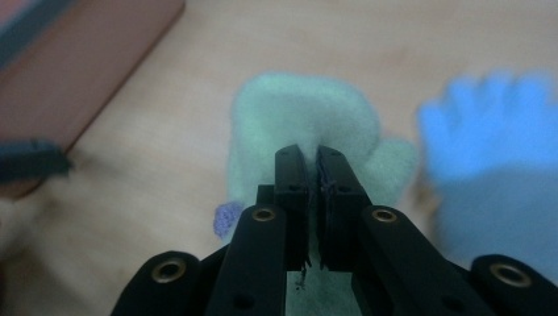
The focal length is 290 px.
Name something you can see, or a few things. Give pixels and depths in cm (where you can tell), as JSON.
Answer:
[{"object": "blue glove", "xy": [494, 150], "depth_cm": 16.2}, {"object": "green glove", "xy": [303, 119]}]

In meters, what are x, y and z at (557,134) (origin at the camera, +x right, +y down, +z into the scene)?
(0.156, -0.013, 0.159)

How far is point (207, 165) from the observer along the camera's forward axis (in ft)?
0.671

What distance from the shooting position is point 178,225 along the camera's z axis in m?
0.188

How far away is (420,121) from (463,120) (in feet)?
0.081

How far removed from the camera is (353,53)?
228 millimetres

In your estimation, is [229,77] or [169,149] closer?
[169,149]

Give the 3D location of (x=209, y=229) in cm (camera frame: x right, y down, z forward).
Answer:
(-4.4, 4.6, 18.3)

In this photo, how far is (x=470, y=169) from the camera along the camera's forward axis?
16.1 cm

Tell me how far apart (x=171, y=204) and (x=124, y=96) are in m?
0.119

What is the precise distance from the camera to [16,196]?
21.6 cm

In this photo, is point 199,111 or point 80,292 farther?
point 199,111

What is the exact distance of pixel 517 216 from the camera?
0.463ft

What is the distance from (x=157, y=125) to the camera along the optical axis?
22.9 cm

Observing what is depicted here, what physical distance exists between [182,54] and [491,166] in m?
0.252

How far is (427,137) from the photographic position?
182 millimetres

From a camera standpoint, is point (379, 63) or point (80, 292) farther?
point (379, 63)

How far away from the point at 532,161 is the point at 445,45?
107 mm
